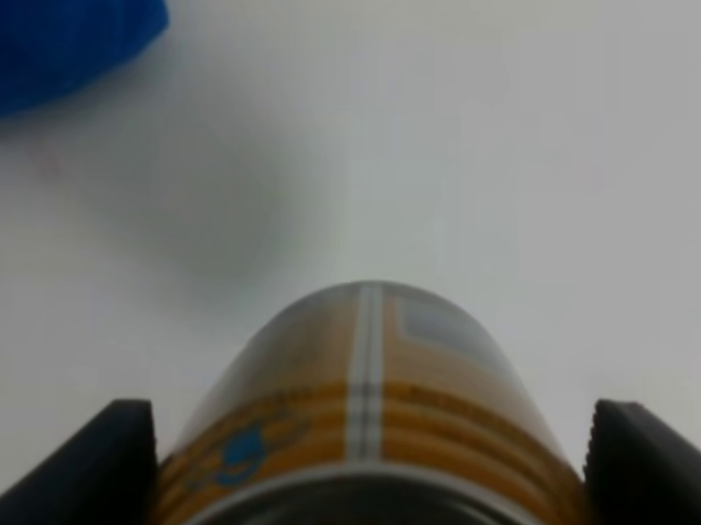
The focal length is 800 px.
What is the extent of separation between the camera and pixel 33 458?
26.6 centimetres

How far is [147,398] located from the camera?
10.70 inches

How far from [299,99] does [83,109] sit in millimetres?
73

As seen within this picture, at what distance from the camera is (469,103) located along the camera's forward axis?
11.38 inches

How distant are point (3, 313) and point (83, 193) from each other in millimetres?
47

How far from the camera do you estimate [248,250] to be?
0.910 feet

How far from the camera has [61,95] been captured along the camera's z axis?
23.6 centimetres

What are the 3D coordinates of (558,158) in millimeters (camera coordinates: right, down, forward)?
(76, -38, 294)

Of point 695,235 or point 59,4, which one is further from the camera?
point 695,235

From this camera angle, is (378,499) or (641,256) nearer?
(378,499)

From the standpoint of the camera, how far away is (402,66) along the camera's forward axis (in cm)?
28.6

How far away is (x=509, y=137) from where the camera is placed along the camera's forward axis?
0.291 meters

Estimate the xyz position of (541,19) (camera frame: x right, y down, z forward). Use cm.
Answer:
(7.0, -8.9, 29.3)

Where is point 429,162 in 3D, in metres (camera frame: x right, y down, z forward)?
(0.029, -0.036, 0.287)

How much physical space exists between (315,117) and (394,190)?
3.8 centimetres

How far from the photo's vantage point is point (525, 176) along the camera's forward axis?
0.292 metres

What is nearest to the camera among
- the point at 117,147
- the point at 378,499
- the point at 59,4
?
the point at 378,499

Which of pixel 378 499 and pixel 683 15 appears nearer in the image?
pixel 378 499

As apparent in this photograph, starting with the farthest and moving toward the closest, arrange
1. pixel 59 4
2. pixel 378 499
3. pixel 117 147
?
1. pixel 117 147
2. pixel 59 4
3. pixel 378 499

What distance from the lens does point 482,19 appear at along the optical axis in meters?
0.290

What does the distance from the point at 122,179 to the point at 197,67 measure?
1.81 inches

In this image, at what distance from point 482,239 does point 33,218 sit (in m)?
0.154

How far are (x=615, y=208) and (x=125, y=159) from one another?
0.578 ft
